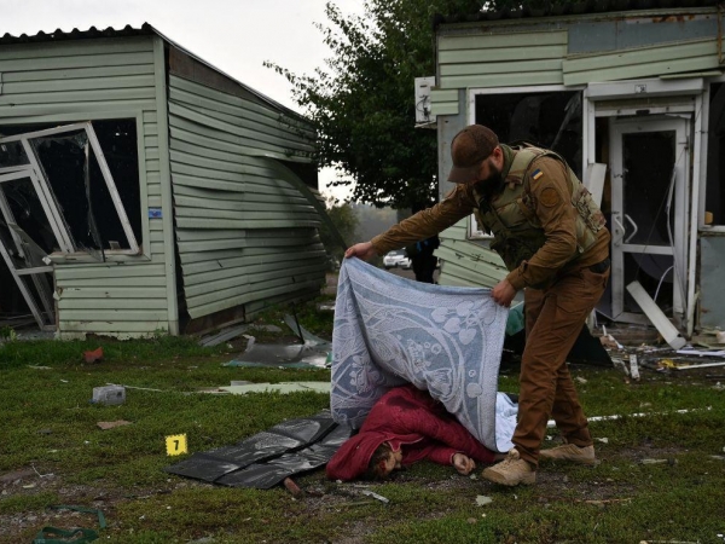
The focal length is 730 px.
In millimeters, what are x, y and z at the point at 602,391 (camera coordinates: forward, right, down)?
(5996, 2001, 993)

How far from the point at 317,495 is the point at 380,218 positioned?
5336 cm

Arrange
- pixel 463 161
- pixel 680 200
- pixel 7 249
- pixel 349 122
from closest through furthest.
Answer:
1. pixel 463 161
2. pixel 680 200
3. pixel 7 249
4. pixel 349 122

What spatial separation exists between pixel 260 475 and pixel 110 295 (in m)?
5.85

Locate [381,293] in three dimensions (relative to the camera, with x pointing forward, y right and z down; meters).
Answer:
(4.22, 0.11, 0.12)

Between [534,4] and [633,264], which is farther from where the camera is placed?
[534,4]

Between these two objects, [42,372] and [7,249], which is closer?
[42,372]

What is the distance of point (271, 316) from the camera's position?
1133 centimetres

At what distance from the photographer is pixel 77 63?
8.95 meters

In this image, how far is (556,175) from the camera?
11.9 ft

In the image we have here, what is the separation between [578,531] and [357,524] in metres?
0.97

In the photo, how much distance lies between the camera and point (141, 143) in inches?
350

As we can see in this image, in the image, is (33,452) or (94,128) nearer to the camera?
(33,452)

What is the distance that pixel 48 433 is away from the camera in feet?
16.1

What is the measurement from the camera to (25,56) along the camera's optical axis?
29.6ft

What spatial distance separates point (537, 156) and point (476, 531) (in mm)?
1848

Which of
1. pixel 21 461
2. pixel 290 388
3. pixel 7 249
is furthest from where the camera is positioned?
pixel 7 249

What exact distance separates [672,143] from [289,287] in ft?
23.0

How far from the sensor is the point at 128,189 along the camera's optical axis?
920 cm

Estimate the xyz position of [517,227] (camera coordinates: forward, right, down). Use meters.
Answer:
(3.79, 0.82, -0.23)

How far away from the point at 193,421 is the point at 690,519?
3163 mm

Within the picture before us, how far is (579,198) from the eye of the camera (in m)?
3.80

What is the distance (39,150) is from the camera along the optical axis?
911cm
